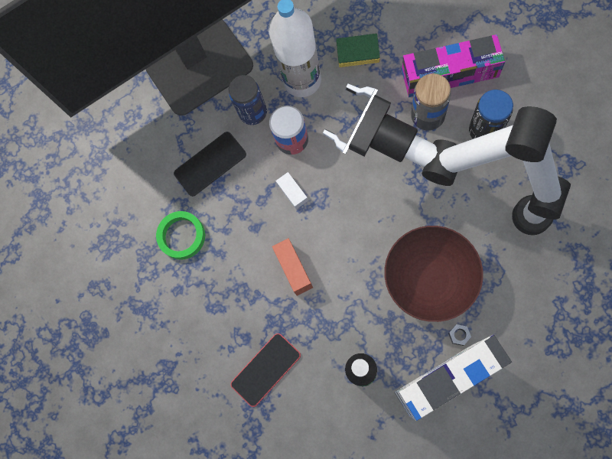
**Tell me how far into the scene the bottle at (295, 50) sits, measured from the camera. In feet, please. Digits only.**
4.4

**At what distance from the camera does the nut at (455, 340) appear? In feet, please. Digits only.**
4.6

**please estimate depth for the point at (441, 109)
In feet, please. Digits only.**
4.6

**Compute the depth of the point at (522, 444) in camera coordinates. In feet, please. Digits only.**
4.4

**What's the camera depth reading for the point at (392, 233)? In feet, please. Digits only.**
4.8

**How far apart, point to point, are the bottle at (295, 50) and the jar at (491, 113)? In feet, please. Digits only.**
1.4

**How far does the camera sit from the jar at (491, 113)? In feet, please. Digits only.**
4.5

